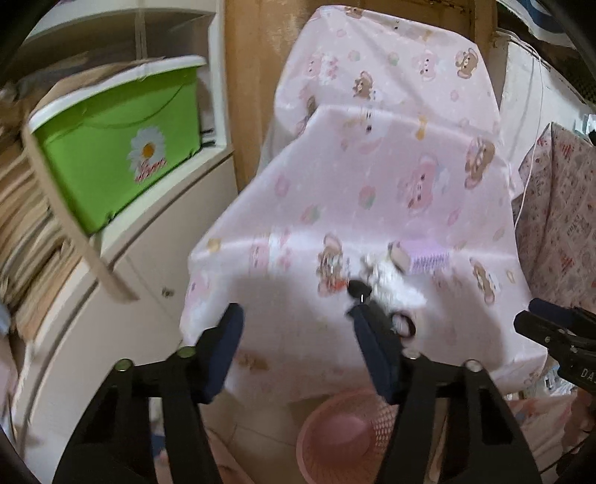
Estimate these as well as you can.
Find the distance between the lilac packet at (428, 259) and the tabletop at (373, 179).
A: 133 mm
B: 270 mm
A: 133 mm
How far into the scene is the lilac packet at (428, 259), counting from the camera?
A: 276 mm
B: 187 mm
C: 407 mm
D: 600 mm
A: 276 mm
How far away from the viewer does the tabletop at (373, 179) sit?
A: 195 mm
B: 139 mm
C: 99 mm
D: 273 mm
D: 273 mm
